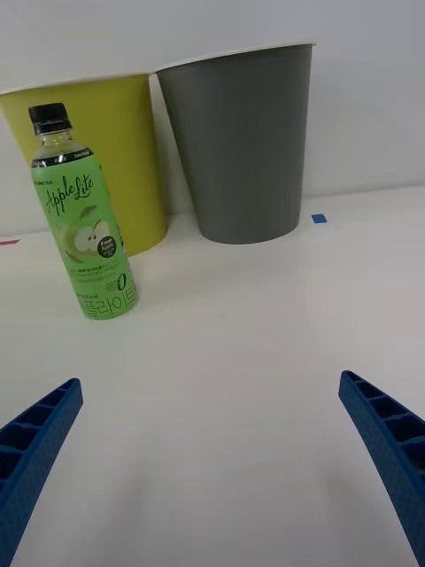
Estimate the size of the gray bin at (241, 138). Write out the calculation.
Actual span ~ 22.6 cm
Edges: (234, 54), (266, 239)
Apparent span = sqrt((266 - 234)**2 + (239 - 54)**2) = 188 px
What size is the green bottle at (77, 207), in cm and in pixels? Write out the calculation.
Actual span ~ 20.5 cm
Edges: (43, 105), (114, 317)
Apparent span = sqrt((114 - 43)**2 + (317 - 105)**2) = 224 px
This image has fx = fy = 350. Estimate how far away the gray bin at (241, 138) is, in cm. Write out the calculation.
Distance from the camera = focal length * actual span / apparent span = 350 * 22.6 / 188 = 42.1 cm
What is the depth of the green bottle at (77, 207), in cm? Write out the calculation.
Distance from the camera = focal length * actual span / apparent span = 350 * 20.5 / 224 = 32.0 cm
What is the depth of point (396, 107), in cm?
54.9
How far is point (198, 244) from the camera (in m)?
0.518
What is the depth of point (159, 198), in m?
0.531
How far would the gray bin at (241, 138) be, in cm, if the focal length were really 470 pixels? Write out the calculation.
Distance from the camera = focal length * actual span / apparent span = 470 * 22.6 / 188 = 56.5 cm
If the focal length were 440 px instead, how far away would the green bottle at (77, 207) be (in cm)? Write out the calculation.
Distance from the camera = focal length * actual span / apparent span = 440 * 20.5 / 224 = 40.3 cm
